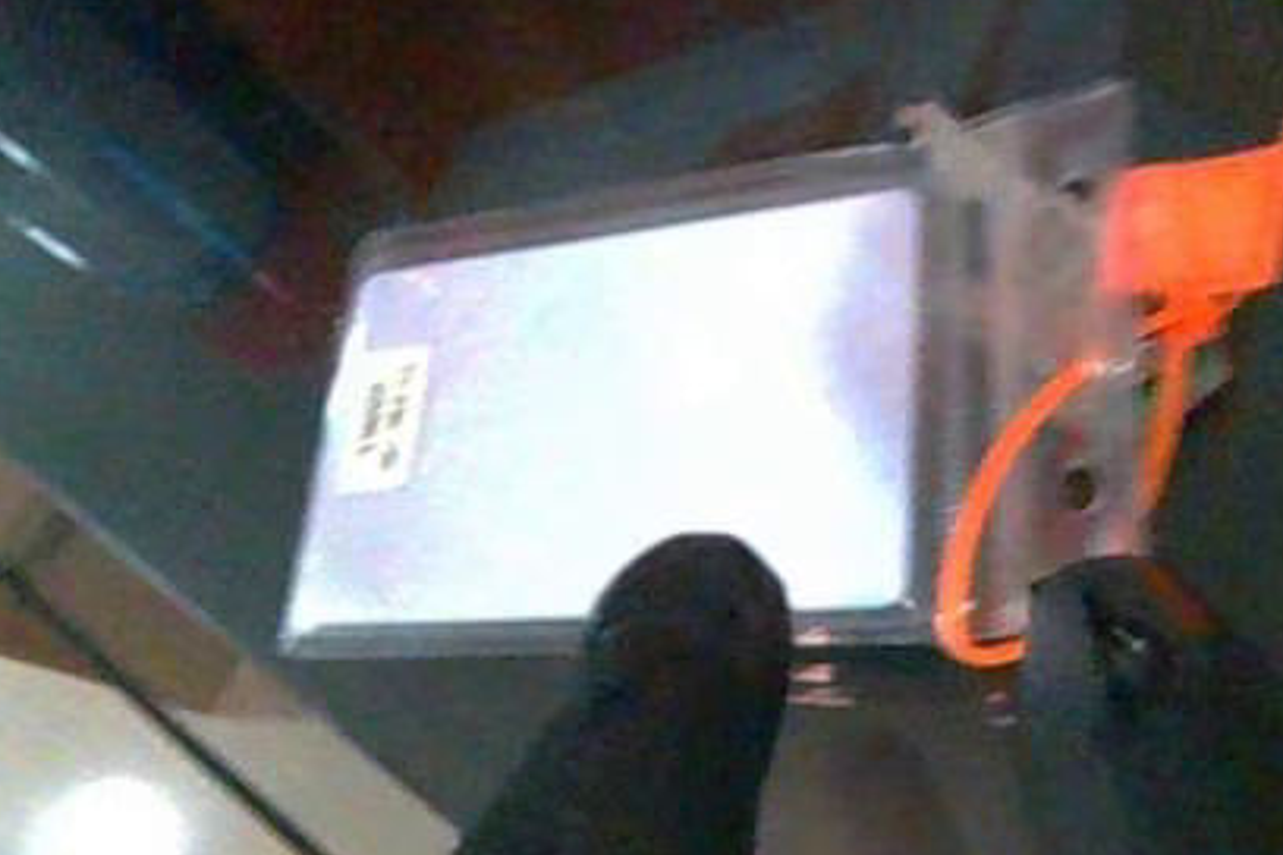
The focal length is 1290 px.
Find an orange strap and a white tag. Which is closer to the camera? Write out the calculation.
Orange strap: at (1196, 240), depth ~ 13.3 cm
White tag: at (391, 375), depth ~ 16.4 cm
Depths: 13.3 < 16.4
Closer: orange strap
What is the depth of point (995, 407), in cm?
13.3
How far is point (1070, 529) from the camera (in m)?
0.128
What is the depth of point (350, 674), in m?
0.169
